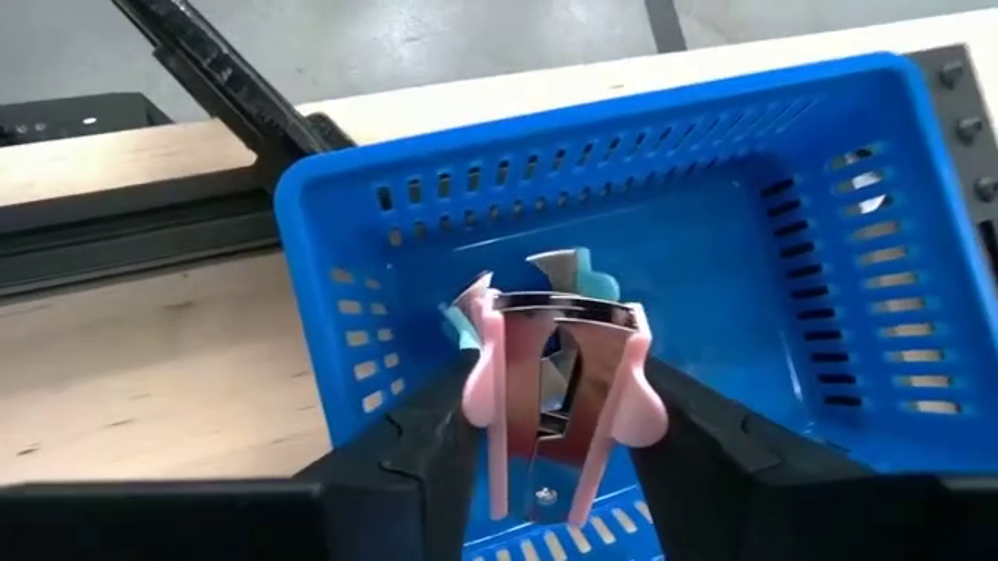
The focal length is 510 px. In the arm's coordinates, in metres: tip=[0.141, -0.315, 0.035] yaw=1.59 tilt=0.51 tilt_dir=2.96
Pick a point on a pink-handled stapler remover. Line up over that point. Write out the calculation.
Pink-handled stapler remover: at (554, 382)
Going straight down, the gripper lands at: (556, 366)
Offset right in the picture ≈ -0.002 m
Offset up in the picture ≈ -0.003 m
Picture right, in the arm's axes = (cos(yaw), sin(yaw)) = (cos(1.59), sin(1.59)) = (-0.019, 1.000)
Picture up, in the arm's axes = (-sin(yaw), cos(yaw)) = (-1.000, -0.019)
Move = offset right * picture right + offset up * picture up = -0.002 * (-0.019, 1.000) + (-0.003) * (-1.000, -0.019) = (0.003, -0.002) m
Goal = tip + move = (0.141, -0.315) + (0.003, -0.002) = (0.144, -0.317) m
Length of the move = sqrt(0.003^2 + (-0.002)^2) = 0.004 m
Lined up already (within 0.02 m)? 0.004 < 0.02, so yes
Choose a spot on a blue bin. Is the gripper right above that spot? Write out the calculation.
Blue bin: at (780, 281)
Going straight down, the gripper lands at: (556, 366)
Offset right in the picture ≈ 0.087 m
Offset up in the picture ≈ 0.026 m
Picture right, in the arm's axes = (cos(yaw), sin(yaw)) = (cos(1.59), sin(1.59)) = (-0.019, 1.000)
Picture up, in the arm's axes = (-sin(yaw), cos(yaw)) = (-1.000, -0.019)
Move = offset right * picture right + offset up * picture up = 0.087 * (-0.019, 1.000) + 0.026 * (-1.000, -0.019) = (-0.028, 0.087) m
Goal = tip + move = (0.141, -0.315) + (-0.028, 0.087) = (0.113, -0.228) m
Length of the move = sqrt((-0.028)^2 + 0.087^2) = 0.091 m
Lined up (within 0.02 m)? 0.091 >= 0.02, so no
